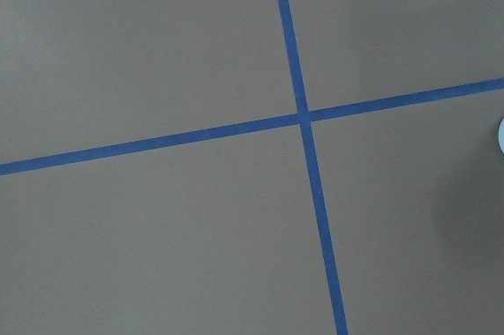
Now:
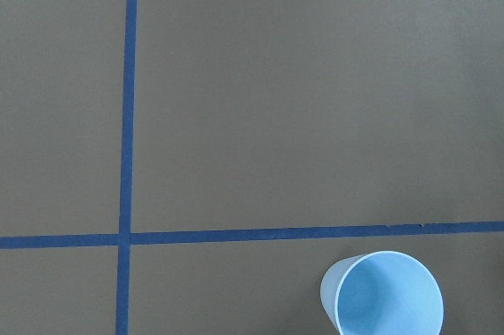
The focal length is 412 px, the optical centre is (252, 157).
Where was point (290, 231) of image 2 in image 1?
[460, 88]
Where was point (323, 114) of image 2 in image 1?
out of view
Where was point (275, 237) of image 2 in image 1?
[446, 96]
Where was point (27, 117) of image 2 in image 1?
[189, 17]
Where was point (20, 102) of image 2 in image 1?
[180, 3]
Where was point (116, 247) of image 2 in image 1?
[298, 125]
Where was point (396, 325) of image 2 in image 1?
out of view
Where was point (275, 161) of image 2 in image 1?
[436, 22]
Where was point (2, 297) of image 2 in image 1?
[205, 183]
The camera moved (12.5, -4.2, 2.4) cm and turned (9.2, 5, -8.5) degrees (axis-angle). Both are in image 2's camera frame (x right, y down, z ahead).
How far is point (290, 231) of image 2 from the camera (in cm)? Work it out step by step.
Same point in image 1: (460, 88)
Lens distortion: small
Without the rotation = (460, 88) rotated by (-9.2, -5, 8.5) degrees = (418, 183)
Parallax in x = 418 - 290 = 128 px
Pixels from centre = 418 - 252 = 166 px
Depth = (focal length * move right - pixels from centre * move ahead) / parallax = (412 * 12.5 - 166 * 2.4) / 128 = (5150 - 398.4) / 128 = 4751.6 / 128 = 37.1 cm
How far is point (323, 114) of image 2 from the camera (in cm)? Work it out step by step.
Same point in image 1: out of view, so can't triangulate
Depth ≈ 39.1 cm
